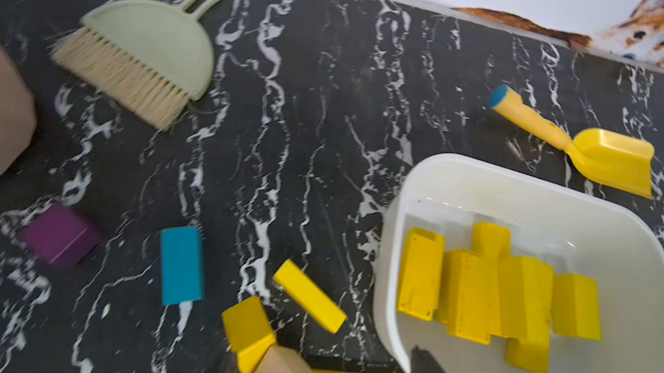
Input: On a mirror-reversed display of this view, which side of the purple block at pixel (60, 237) would the yellow toy shovel show up on, left or right?
Output: left
Input: Suppose two grippers wait at opposite side edges of the image. Which one, left or right, has the shorter reach to the yellow toy shovel?
Output: right
Input: If the purple block at pixel (60, 237) gets picked up only if it is not closer to the camera than the yellow toy shovel, does the purple block at pixel (60, 237) get picked up?
Output: no
Input: If a pan meant to centre the purple block at pixel (60, 237) went the wrong way, which edge of the view would the purple block at pixel (60, 237) drift toward, left or right?
Output: left
